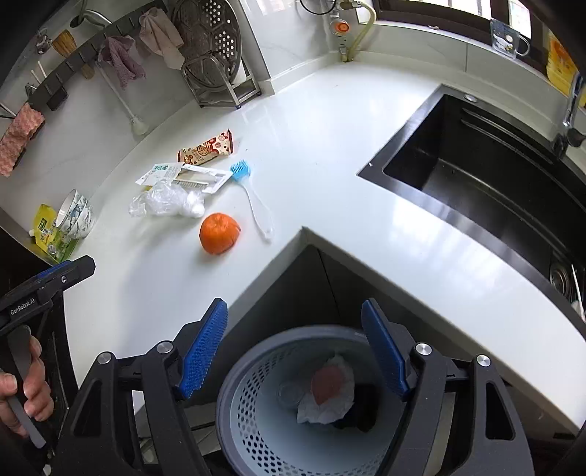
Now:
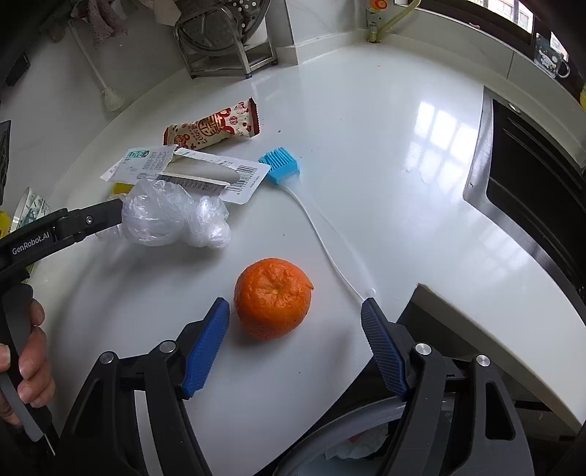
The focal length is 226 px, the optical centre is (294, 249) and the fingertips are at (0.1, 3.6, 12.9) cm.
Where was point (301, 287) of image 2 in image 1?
[228, 223]
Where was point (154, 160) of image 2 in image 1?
[170, 172]
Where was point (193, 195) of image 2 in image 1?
[189, 190]
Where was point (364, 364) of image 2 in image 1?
[262, 267]
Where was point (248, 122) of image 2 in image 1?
[227, 145]
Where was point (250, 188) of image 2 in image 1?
[219, 184]
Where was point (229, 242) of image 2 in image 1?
[203, 214]
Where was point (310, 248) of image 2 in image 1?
[246, 213]
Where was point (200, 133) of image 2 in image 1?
[199, 154]
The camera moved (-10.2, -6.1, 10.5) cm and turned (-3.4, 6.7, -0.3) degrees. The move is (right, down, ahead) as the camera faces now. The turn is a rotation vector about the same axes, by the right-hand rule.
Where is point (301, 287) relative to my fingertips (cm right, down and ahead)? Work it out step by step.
In image 1: (228, 223)
Lens distortion: small
With the camera's turn undone = (228, 223) rotated by (3.4, -6.7, 0.3) degrees = (198, 207)
Parallax in x = 198 − 301 = -103 px
Pixels from centre = 198 − 294 = -96 px
Depth = (focal length × move right − pixels from centre × move ahead) ÷ parallax = (226 × (-10.2) − (-96) × 10.5) ÷ (-103) = (-2305.2 − (-1008)) ÷ (-103) = -1297.2 ÷ (-103) = 12.6 cm
Right of the camera = (x − centre x) × depth ÷ focal length = (301 − 294) × 12.6 ÷ 226 = 0.4 cm
Down from the camera = (y − centre y) × depth ÷ focal length = (287 − 249) × 12.6 ÷ 226 = 2.1 cm
From the fingertips = (right, down, depth) − fingertips = (0.4, 2.1, 12.6) − (0.1, 3.6, 12.9) = (0.3, -1.5, -0.3) cm
Between the fingers? maybe
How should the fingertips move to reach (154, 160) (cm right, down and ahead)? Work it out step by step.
In image 1: (170, 172)
Lens distortion: too large to triangulate
Depth by eye ≈ 19.1 cm
Right of the camera ≈ -14.7 cm
Down from the camera ≈ -9.4 cm
From the fingertips = (right, down, depth) − fingertips = (-14.7, -9.4, 19.1) − (0.1, 3.6, 12.9) = (-14.8, -13.0, 6.2) cm
Between the fingers? no
